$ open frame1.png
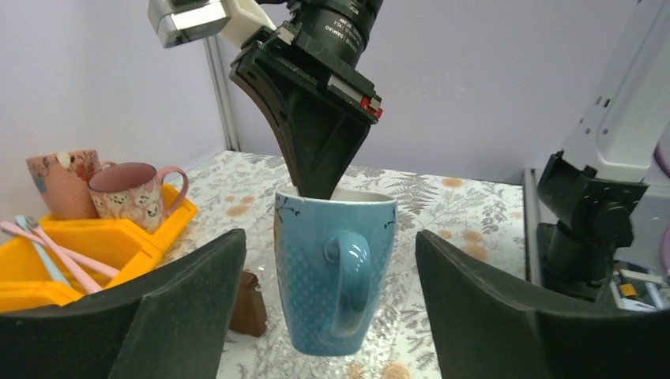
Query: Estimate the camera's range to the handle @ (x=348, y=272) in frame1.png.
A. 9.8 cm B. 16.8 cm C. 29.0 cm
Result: B
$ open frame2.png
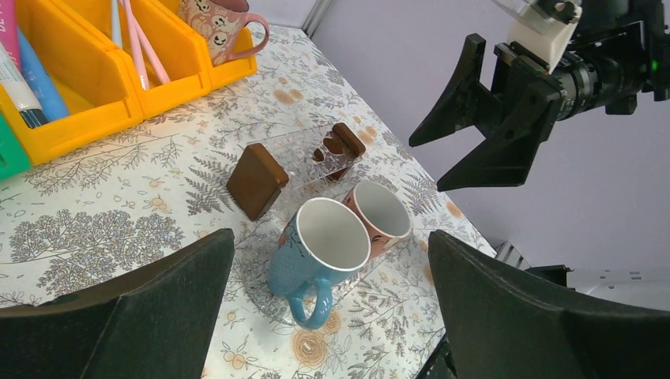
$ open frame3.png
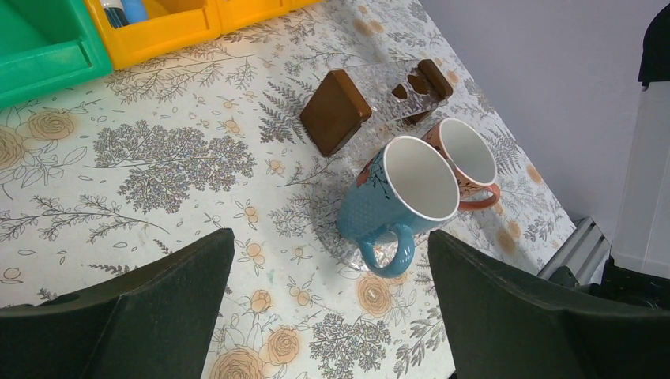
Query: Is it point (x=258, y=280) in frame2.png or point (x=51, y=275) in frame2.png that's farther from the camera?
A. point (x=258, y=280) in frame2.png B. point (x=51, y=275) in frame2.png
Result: A
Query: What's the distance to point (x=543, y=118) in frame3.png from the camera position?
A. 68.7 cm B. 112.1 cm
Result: A
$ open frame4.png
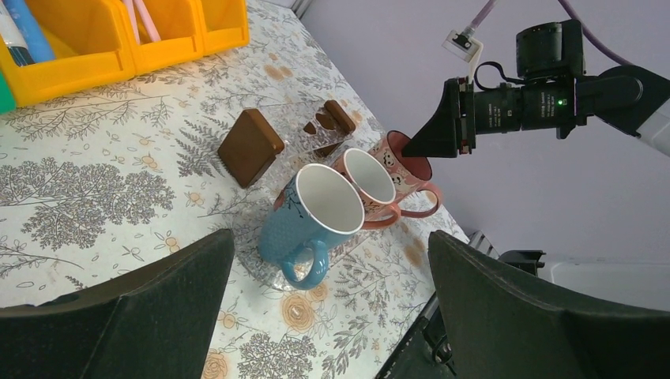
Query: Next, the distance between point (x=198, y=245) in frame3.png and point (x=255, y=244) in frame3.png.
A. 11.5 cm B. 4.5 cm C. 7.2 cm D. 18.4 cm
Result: D
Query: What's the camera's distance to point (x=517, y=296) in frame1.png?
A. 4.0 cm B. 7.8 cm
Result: B
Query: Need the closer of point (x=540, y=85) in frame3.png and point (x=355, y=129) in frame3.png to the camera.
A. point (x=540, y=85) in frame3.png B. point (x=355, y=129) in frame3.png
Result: B
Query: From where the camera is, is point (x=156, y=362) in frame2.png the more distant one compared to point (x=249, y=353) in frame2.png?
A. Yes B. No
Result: B
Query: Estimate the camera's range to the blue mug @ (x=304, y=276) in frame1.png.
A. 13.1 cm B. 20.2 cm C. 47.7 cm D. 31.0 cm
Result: B
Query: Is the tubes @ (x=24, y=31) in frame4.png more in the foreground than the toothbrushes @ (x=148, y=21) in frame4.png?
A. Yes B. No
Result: A
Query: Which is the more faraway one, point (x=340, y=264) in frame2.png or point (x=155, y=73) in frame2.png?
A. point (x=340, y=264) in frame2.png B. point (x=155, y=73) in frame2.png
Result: B
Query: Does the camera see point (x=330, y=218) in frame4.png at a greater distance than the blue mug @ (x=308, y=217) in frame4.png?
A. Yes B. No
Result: A
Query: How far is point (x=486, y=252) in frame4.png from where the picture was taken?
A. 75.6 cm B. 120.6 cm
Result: A
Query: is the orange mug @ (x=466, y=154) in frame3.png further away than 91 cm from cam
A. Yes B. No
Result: B
